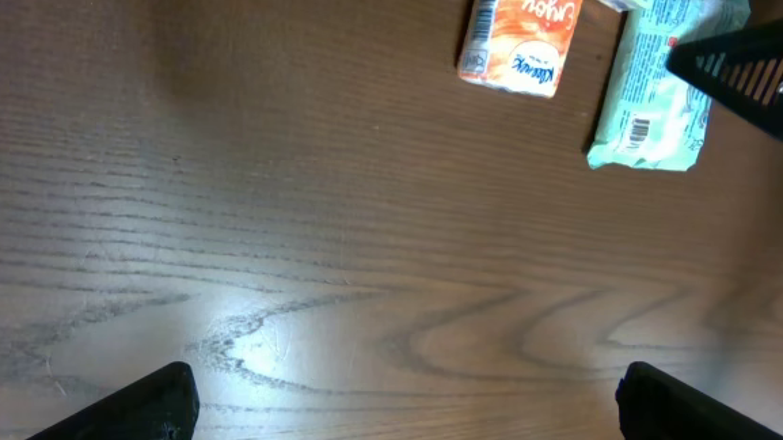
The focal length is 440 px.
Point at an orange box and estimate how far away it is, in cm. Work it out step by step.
Location: (525, 15)
Endpoints: (471, 19), (568, 45)
Size in the image = √((568 − 471)² + (45 − 19)²) = 100 px
Actual size ≈ 5.3 cm
Distance from the camera = focal length × actual size / size in the image = 440 × 5.3 / 100 = 23.3 cm
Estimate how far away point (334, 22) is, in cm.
21.3
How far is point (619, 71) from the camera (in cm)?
26.9
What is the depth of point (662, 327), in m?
0.41
